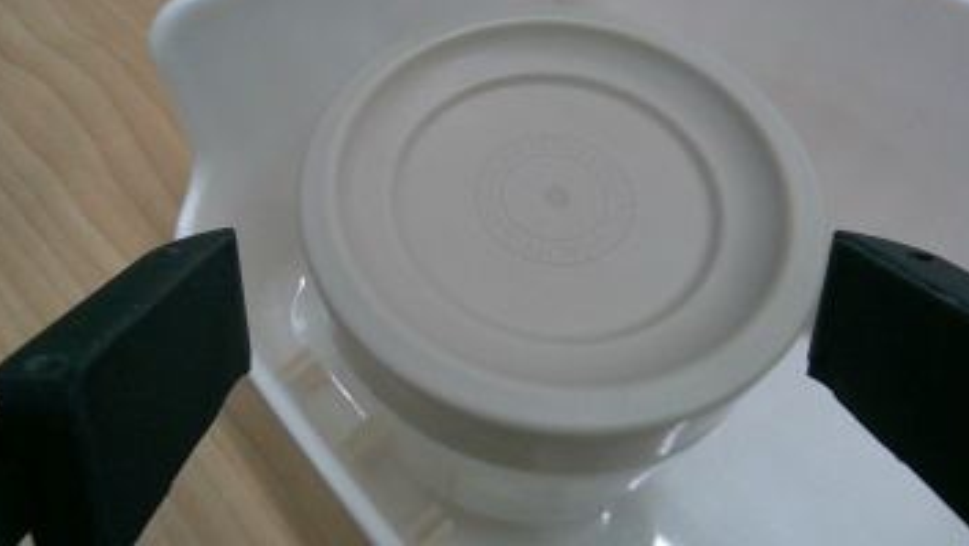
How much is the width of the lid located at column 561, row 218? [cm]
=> 7cm
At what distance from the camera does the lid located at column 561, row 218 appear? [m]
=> 0.09m
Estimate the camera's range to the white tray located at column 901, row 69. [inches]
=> 5in
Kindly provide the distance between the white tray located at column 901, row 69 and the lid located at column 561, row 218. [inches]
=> 4in
